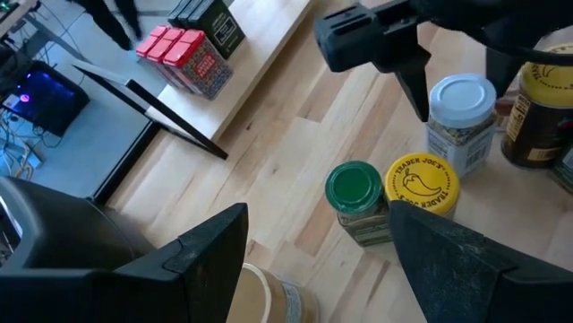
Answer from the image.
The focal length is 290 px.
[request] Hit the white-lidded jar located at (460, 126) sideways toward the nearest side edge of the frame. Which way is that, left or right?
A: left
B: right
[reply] B
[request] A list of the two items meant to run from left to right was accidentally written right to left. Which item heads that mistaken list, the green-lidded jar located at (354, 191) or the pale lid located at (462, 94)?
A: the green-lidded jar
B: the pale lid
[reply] B
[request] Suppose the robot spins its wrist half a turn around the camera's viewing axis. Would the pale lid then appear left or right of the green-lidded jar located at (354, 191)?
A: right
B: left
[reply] B
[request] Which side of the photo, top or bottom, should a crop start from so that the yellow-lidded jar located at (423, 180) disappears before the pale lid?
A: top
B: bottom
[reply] B
